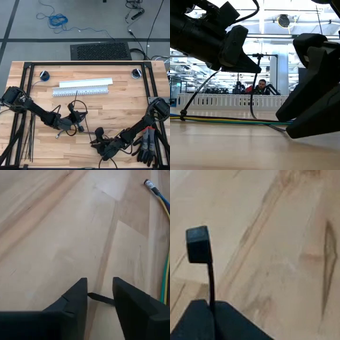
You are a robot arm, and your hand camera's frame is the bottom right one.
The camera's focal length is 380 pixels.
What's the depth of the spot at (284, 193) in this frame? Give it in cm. roughly 34.6 cm
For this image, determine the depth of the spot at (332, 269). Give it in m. roughly 0.265 m
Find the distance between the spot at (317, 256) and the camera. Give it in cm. roughly 27.7 cm
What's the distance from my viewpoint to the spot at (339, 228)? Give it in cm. roughly 30.1 cm
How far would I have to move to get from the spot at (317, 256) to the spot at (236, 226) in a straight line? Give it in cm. roughly 7.0 cm
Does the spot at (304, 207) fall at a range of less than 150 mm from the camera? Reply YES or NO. NO
